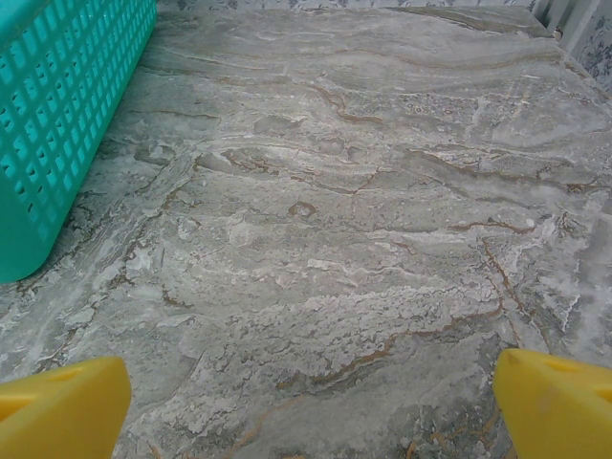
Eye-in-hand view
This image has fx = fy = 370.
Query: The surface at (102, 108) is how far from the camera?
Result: 22.9 centimetres
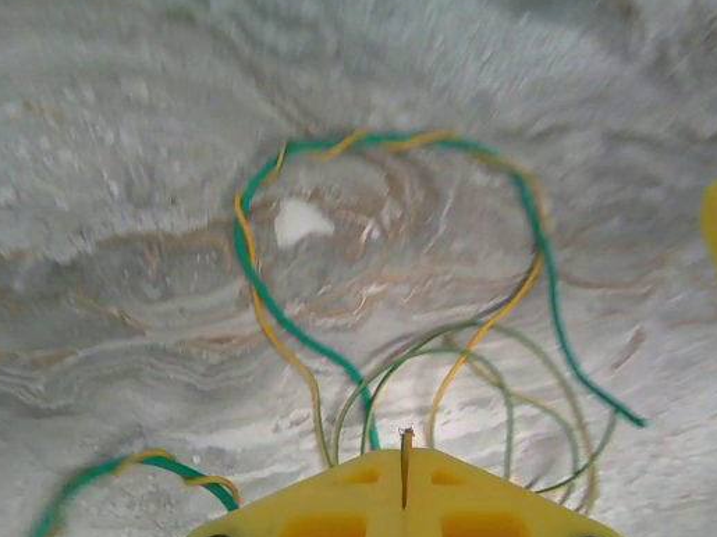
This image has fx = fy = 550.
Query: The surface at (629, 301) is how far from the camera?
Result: 22.9 centimetres
